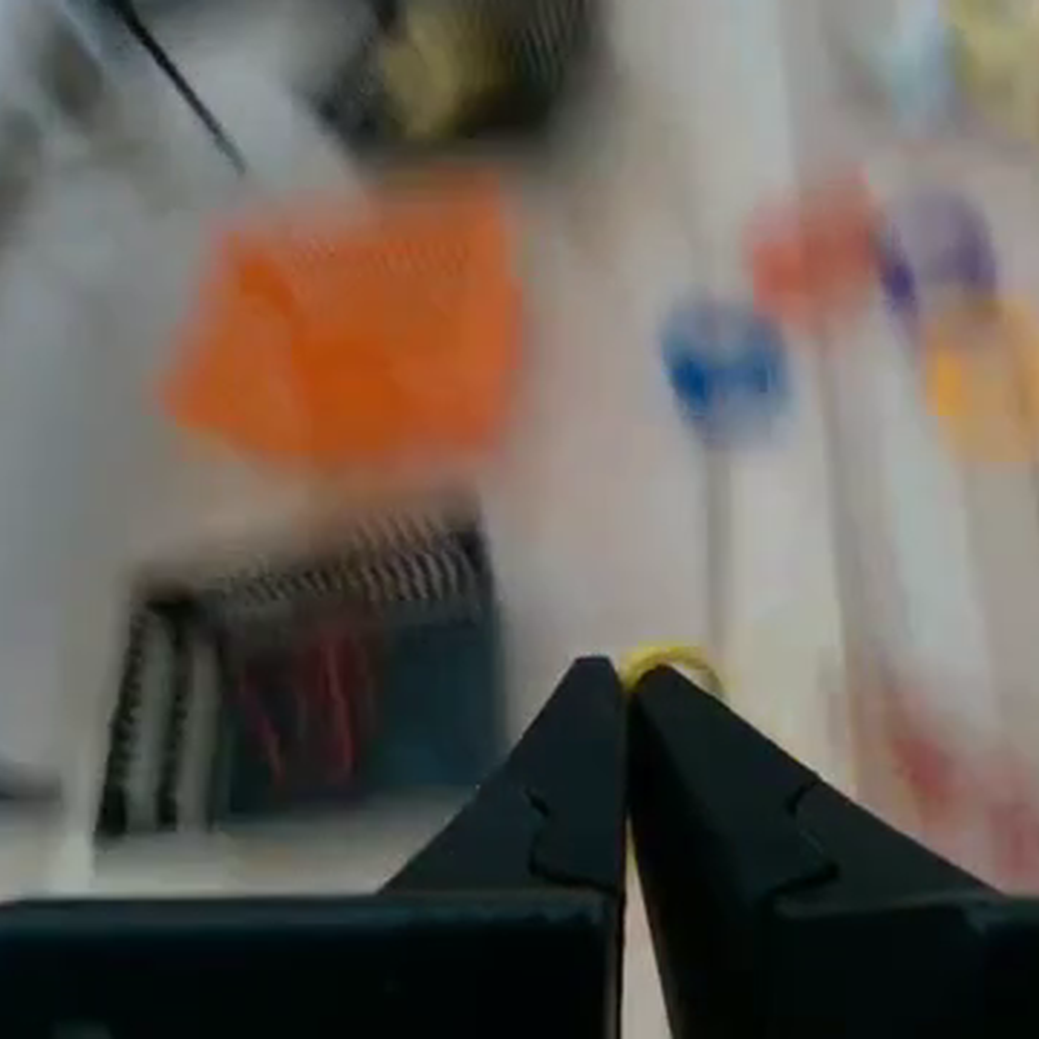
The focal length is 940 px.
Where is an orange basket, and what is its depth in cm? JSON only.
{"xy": [344, 362], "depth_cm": 46.9}
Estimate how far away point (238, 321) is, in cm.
45.3
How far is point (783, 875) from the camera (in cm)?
6.0
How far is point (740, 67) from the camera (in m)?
0.48
